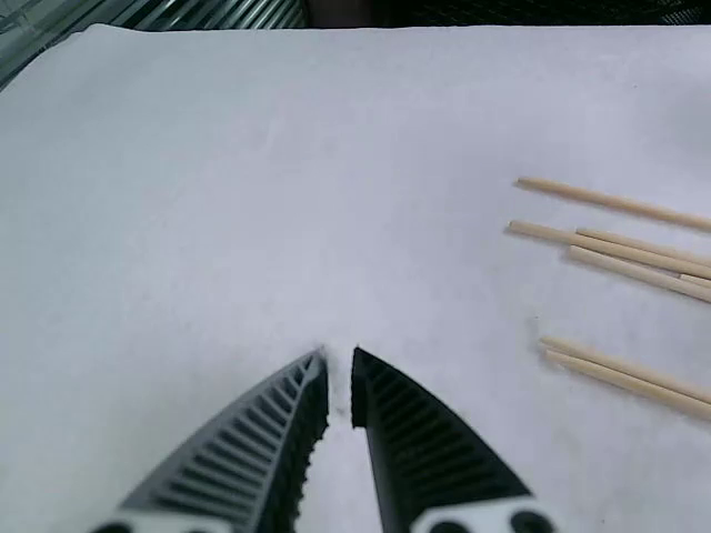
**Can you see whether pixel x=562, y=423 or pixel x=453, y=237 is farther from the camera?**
Pixel x=453, y=237

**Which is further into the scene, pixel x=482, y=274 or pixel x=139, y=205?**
Pixel x=139, y=205

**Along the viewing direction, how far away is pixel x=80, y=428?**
23.9 cm

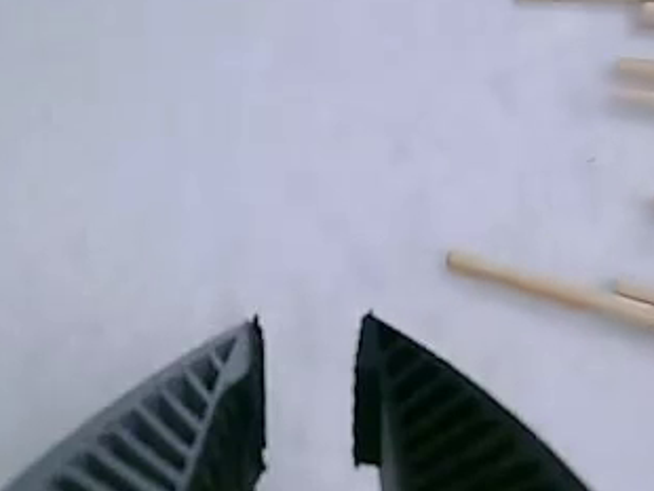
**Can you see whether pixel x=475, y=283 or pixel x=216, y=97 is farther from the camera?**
Pixel x=216, y=97

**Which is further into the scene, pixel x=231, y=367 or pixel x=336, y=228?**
Pixel x=336, y=228

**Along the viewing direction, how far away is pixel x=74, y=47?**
29.8 cm

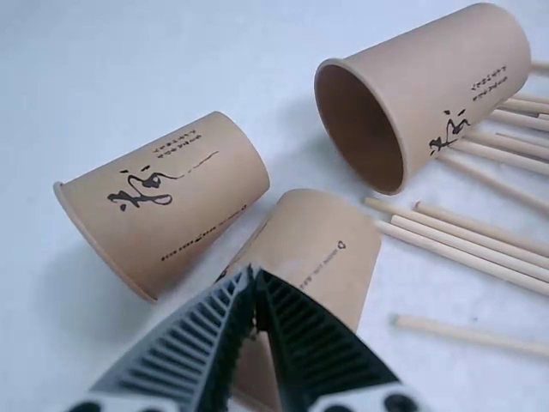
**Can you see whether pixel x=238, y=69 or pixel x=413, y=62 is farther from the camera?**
Pixel x=238, y=69

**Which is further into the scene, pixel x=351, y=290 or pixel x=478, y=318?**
Pixel x=478, y=318

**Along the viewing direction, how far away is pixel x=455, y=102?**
17.7 cm

